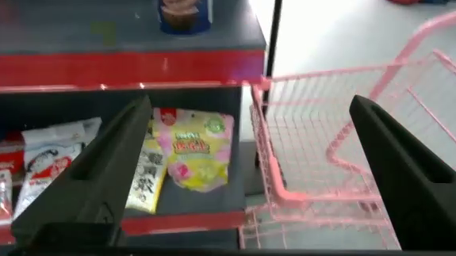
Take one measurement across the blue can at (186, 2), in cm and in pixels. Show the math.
Real size ≈ 6.0 cm
Edges: (158, 2), (212, 2)
Apparent size = 212 - 158 = 54 px
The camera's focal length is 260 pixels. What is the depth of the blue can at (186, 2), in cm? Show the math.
Depth = focal length · real size / apparent size = 260 · 6.0 / 54 = 28.9 cm
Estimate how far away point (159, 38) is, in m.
0.30
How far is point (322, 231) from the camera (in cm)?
104.2
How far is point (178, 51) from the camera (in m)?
0.29
